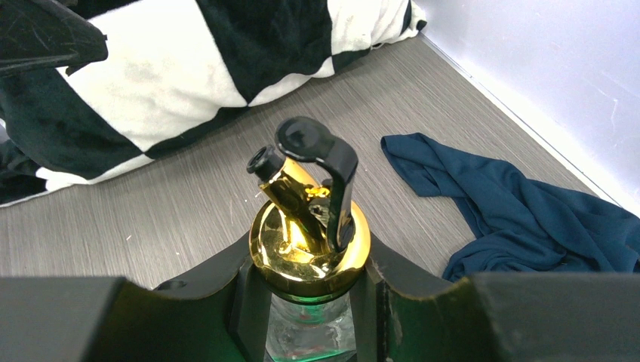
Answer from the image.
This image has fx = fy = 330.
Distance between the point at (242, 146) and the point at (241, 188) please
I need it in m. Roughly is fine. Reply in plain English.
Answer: roughly 0.07m
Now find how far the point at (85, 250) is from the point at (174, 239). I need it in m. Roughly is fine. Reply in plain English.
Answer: ~0.11m
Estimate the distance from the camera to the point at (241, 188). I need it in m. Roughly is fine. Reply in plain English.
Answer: I'd estimate 0.43m.
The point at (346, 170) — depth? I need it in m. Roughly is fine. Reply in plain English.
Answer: 0.07m or so.
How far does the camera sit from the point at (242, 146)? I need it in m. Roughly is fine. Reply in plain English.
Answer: The point at (242, 146) sits about 0.46m away.
